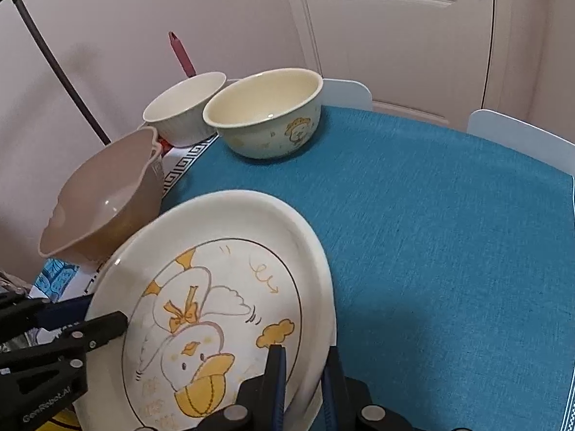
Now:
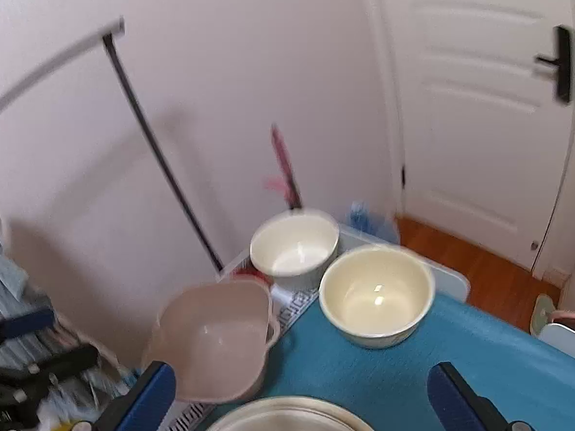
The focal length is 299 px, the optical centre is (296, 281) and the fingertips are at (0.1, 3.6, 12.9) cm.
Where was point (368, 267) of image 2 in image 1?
[254, 90]
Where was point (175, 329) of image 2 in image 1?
[75, 207]
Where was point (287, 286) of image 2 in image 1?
[185, 143]
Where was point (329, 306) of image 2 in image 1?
[214, 120]
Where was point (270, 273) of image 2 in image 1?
[159, 124]
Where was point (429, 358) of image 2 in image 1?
[336, 160]
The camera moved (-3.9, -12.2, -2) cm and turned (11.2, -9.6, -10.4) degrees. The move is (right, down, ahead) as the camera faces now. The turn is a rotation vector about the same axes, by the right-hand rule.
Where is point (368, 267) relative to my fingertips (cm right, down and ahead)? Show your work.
Same point in image 1: (254, 90)
Lens distortion: too large to triangulate
Depth: about 32.1 cm
Right of the camera: about 7.9 cm
Down from the camera: about -1.5 cm
Offset = (right, down, depth) - fingertips = (7.9, -1.5, 32.1) - (0.1, 3.6, 12.9) = (7.8, -5.1, 19.2) cm
Would the fingertips close on that exact spot? no
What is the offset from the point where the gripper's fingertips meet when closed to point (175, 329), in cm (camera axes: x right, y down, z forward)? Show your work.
Same point in image 1: (75, 207)
Lens distortion: too large to triangulate
Depth: about 33.1 cm
Right of the camera: about -14.3 cm
Down from the camera: about 5.7 cm
Offset = (right, down, depth) - fingertips = (-14.3, 5.7, 33.1) - (0.1, 3.6, 12.9) = (-14.4, 2.1, 20.2) cm
Would the fingertips close on that exact spot? no
